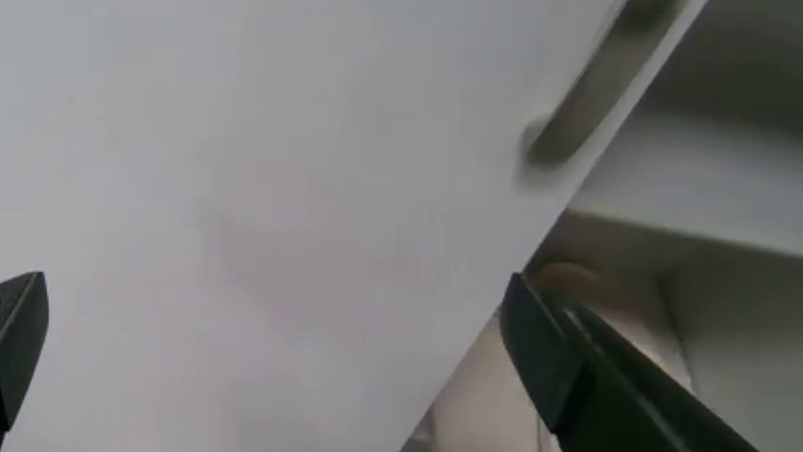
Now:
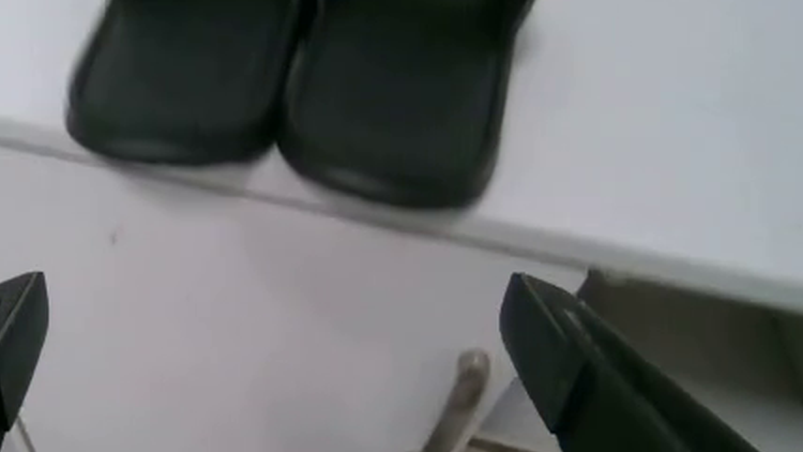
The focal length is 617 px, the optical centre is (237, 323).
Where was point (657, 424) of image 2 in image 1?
on the gripper
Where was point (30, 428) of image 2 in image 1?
out of view
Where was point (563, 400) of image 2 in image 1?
on the gripper
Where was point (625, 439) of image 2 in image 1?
on the gripper
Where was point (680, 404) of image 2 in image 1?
on the gripper
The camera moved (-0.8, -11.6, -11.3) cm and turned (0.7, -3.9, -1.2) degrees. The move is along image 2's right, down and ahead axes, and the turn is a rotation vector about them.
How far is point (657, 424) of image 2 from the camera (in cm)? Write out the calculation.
In image 1: it moves with the camera, so can't triangulate
Depth by eye ≈ 8.3 cm
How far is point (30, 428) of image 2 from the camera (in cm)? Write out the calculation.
In image 1: out of view, so can't triangulate
Depth by eye ≈ 43.0 cm
